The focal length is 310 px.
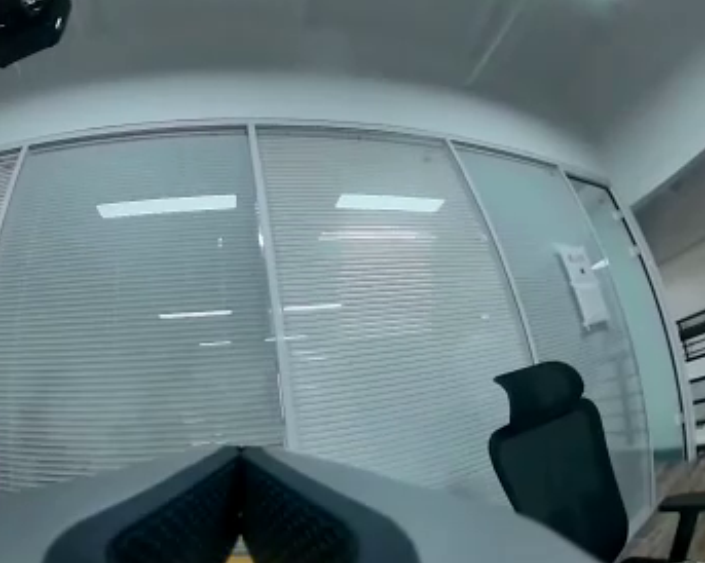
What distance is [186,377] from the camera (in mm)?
824

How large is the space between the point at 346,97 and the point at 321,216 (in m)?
0.870

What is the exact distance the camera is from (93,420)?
0.652 metres

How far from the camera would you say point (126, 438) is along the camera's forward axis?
26.69 inches

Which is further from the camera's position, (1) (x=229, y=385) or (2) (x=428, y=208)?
(2) (x=428, y=208)

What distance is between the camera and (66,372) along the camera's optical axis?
0.664 metres

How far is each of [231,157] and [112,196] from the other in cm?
53.2

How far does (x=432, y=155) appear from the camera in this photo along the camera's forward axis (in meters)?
1.682

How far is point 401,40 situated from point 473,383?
8.232 feet

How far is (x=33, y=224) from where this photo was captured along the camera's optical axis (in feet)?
2.532

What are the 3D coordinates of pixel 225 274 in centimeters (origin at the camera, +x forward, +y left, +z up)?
(100.2, 43.2, 2.8)

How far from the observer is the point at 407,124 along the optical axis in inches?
67.65

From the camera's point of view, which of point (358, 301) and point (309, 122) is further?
point (309, 122)

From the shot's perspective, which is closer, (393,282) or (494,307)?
(393,282)

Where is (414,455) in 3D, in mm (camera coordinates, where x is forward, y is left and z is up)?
(1009, -237, -581)

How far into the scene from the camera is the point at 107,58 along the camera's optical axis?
1222 millimetres

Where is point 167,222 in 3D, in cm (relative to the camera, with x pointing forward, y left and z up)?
(99.4, 66.7, 23.0)

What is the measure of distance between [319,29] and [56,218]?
7.062ft

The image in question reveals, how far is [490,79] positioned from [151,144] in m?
2.697

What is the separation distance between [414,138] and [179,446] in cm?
178.2

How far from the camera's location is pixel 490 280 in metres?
1.453
